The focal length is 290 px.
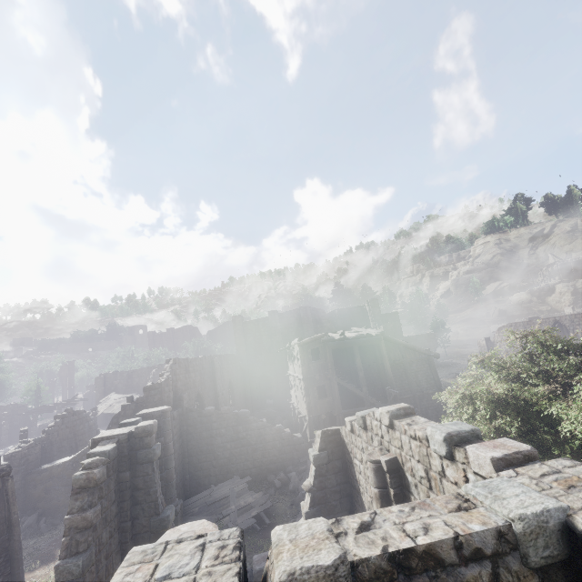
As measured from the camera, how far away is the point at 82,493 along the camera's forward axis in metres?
9.16

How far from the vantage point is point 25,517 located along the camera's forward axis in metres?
17.5

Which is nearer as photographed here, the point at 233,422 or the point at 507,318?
the point at 233,422

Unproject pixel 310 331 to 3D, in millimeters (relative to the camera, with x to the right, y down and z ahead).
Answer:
(2545, 5267, 37875)

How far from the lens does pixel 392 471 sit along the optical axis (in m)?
7.43

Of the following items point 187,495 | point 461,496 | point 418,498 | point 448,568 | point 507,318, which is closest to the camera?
point 448,568

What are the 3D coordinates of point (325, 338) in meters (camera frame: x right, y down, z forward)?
(2.69, 3.76, 22.92)

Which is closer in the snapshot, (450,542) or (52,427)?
(450,542)

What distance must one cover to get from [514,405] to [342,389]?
1638cm

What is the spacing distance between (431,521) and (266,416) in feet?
111

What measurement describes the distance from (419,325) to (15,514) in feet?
253

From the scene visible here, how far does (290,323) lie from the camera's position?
38656mm

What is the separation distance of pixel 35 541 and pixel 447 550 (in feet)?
77.0

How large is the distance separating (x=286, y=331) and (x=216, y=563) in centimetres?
3565

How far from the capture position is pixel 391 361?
25.5m

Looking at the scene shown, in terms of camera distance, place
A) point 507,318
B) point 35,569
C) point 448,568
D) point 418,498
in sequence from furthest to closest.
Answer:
point 507,318, point 35,569, point 418,498, point 448,568

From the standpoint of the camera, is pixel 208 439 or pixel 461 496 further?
pixel 208 439

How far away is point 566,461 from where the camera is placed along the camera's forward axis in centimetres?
412

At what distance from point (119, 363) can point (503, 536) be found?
91.7m

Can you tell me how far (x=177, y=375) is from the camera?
2130 cm

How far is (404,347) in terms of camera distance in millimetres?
26000

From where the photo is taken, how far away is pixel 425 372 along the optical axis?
2561 cm

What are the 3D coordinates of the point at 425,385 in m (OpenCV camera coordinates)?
(11.67, 8.19, 25.31)
